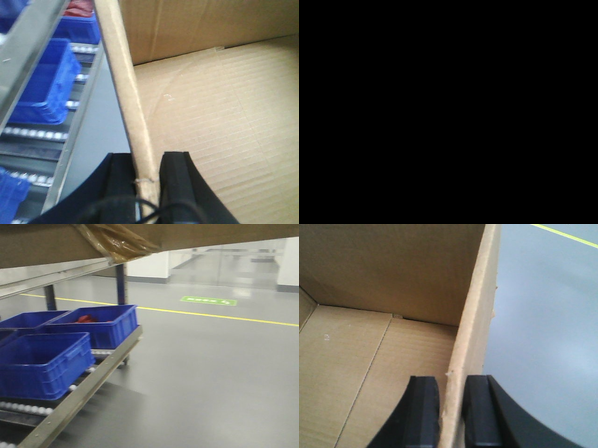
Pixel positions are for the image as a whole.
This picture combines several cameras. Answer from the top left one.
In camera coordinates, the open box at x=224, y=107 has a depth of 31 centimetres.
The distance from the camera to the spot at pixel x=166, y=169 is 9 centimetres.
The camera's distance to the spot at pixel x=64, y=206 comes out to 7 centimetres.
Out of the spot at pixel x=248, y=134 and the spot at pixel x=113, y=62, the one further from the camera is the spot at pixel x=248, y=134.
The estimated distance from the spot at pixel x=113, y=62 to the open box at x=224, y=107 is 24 centimetres.
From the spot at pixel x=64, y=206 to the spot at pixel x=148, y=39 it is 24 centimetres.
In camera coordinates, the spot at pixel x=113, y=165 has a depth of 10 centimetres.
